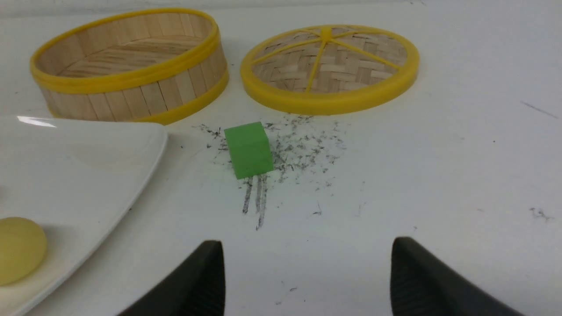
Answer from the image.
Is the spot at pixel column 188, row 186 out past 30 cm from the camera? yes
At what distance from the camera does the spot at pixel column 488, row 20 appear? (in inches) 22.9 in or so.
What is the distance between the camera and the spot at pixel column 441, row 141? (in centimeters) That's 37.1 cm.
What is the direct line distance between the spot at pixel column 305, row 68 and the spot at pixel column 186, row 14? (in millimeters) roughly 215 mm
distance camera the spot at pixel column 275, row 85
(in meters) The spot at pixel column 275, row 85 sits about 0.455 m away.
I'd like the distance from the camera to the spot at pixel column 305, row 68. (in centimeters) Around 46.0 cm.
